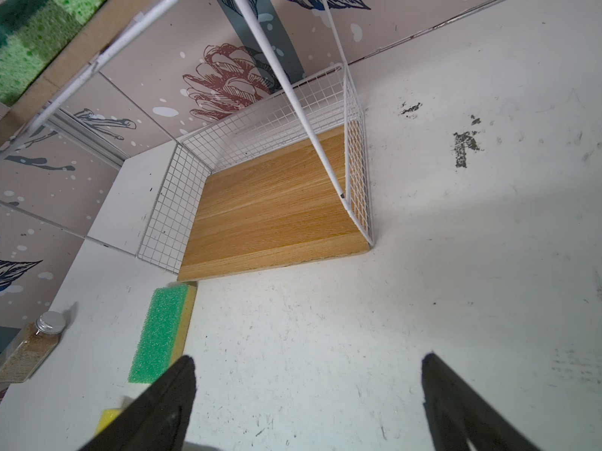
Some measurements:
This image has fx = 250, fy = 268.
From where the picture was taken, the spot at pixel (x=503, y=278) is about twenty-one centimetres away.
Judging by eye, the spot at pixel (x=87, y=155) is seventy-three centimetres from the camera.
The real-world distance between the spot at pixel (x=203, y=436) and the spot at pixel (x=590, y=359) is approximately thirty-five centimetres.
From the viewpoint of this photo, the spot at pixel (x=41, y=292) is sixty-three centimetres away.
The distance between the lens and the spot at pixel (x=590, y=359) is seventeen centimetres.
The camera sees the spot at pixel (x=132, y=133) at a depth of seventy-one centimetres.
